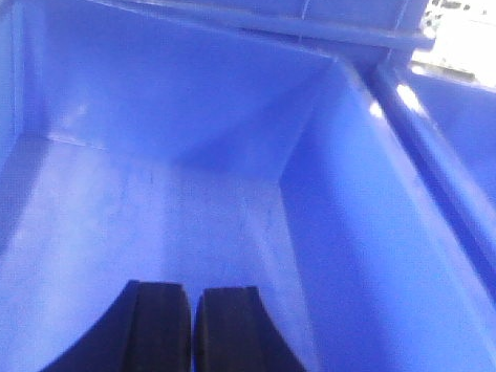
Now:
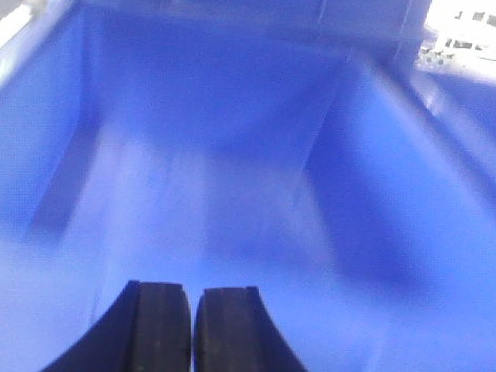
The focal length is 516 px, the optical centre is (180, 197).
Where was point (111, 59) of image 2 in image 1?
[59, 53]
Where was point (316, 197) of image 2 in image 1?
[291, 218]
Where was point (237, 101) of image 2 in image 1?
[206, 105]
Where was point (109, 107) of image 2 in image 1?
[58, 107]
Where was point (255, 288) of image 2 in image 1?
on the gripper
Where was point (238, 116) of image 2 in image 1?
[207, 122]
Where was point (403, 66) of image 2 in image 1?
[395, 71]
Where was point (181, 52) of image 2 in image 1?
[142, 48]
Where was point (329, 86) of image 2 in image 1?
[311, 91]
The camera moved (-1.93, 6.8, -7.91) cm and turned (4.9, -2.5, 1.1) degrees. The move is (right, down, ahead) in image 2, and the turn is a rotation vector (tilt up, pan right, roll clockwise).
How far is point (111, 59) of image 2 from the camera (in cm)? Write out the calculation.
Same point in image 1: (59, 53)
Lens distortion: small
Corrected for the turn = (59, 53) rotated by (-4.9, 2.5, -1.1) degrees = (82, 103)
Disparity in y = 103 - 59 = 44 px
Pixels from centre = 103 - 197 = -94 px
Depth = (focal length × move down - pixels from centre × move ahead) / disparity = (516 × 6.8 - (-94) × (-7.91)) / 44 = (3508.8 - 743.54) / 44 = 2765.26 / 44 = 62.8 cm
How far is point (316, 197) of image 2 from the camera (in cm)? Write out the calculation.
Same point in image 1: (291, 218)
Lens distortion: small
Corrected for the turn = (291, 218) rotated by (-4.9, 2.5, -1.1) degrees = (316, 261)
Disparity in y = 261 - 197 = 64 px
Pixels from centre = 261 - 197 = 64 px
Depth = (focal length × move down - pixels from centre × move ahead) / disparity = (516 × 6.8 - 64 × (-7.91)) / 64 = (3508.8 - (-506.24)) / 64 = 4015.04 / 64 = 62.7 cm
